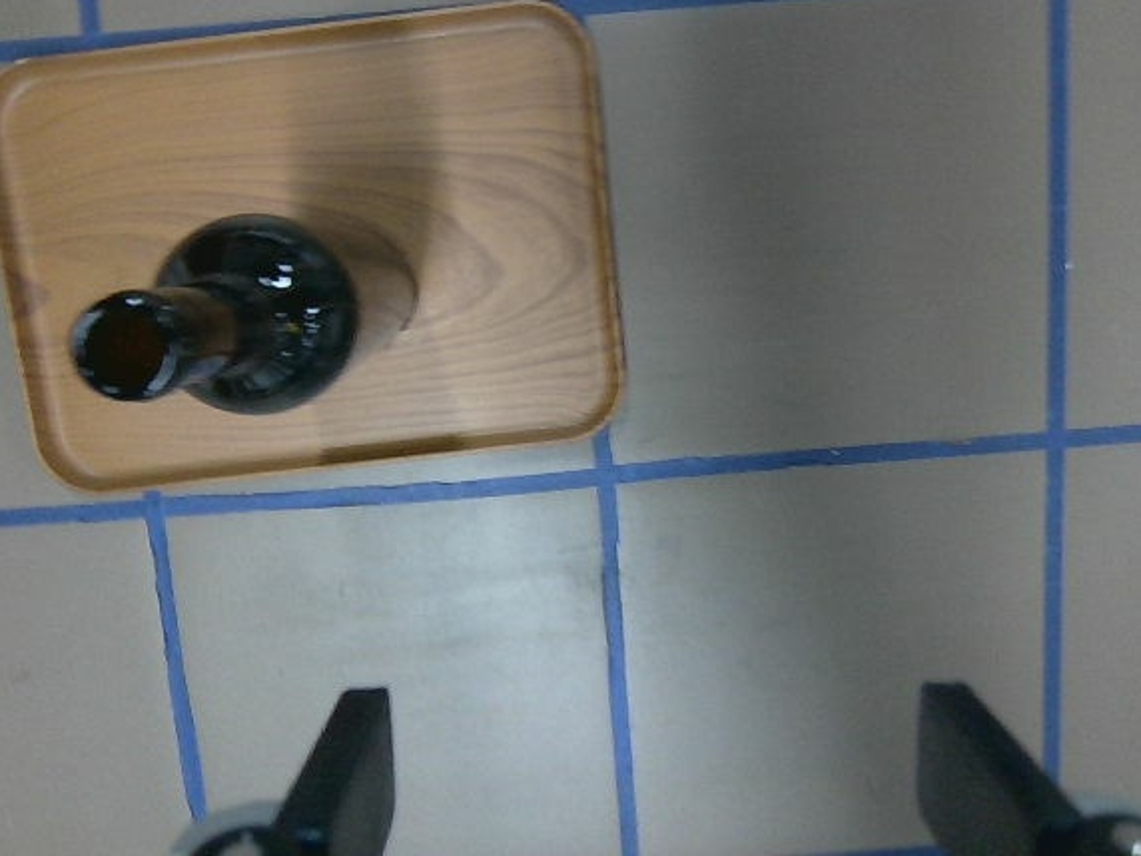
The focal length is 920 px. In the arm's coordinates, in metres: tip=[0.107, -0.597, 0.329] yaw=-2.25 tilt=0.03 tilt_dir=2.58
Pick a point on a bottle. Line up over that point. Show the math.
Bottle: pixel (246, 322)
Spot straight below the gripper: (599, 403)
Gap right in the image ≈ -0.112 m
Gap up in the image ≈ 0.059 m
Image right, in the arm's axes = (cos(yaw), sin(yaw)) = (cos(-2.25), sin(-2.25)) = (-0.628, -0.778)
Image up, in the arm's axes = (-sin(yaw), cos(yaw)) = (0.778, -0.628)
Move = gap right × image right + gap up × image up = -0.112 × (-0.628, -0.778) + 0.059 × (0.778, -0.628) = (0.116, 0.050) m
Target = tip + move = (0.107, -0.597) + (0.116, 0.050) = (0.223, -0.547) m
Distance to move = √(0.116² + 0.050²) = 0.126 m
Already lined up (within 0.02 m)? 0.126 ≥ 0.02, so no
